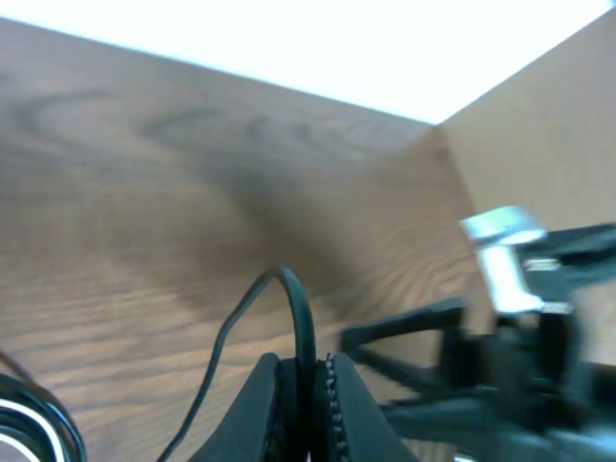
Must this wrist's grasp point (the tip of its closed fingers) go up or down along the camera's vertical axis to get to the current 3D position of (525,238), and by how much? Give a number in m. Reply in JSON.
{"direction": "up", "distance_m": 0.031}

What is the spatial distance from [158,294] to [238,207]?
136mm

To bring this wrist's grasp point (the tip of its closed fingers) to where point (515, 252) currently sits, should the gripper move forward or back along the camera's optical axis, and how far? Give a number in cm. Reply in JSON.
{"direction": "forward", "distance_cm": 8.1}

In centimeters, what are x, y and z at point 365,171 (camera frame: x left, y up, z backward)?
(-8.9, 9.3, -65.4)

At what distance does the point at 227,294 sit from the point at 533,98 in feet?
2.357

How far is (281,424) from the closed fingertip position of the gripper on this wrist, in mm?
21

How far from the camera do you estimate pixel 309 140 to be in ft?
1.927

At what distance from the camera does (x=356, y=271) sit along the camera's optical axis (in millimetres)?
543

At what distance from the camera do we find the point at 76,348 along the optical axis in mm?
295

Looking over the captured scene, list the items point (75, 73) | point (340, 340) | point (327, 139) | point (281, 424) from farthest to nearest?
1. point (327, 139)
2. point (75, 73)
3. point (340, 340)
4. point (281, 424)

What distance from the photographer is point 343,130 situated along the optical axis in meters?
0.661

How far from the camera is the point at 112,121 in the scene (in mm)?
387

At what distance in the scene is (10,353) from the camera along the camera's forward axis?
10.60 inches

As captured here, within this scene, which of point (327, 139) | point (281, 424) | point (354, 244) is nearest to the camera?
point (281, 424)

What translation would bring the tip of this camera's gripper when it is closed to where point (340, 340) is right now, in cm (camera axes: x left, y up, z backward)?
(-2.1, -3.4, -16.2)

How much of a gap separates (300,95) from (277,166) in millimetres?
156

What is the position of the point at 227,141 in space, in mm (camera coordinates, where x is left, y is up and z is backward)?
(92, 102, -478)

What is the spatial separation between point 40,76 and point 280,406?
1.292 ft

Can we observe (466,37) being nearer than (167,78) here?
No

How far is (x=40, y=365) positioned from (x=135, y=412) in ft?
0.242

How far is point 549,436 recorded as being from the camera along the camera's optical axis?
15.9 cm

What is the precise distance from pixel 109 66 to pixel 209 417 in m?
0.344

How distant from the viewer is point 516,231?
0.584ft

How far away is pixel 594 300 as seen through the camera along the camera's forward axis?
28.65 inches

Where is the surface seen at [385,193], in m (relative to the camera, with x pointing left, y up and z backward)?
(-0.124, 0.061, -0.671)

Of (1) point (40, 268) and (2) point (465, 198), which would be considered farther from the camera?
(2) point (465, 198)

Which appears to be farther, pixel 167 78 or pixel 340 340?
pixel 167 78
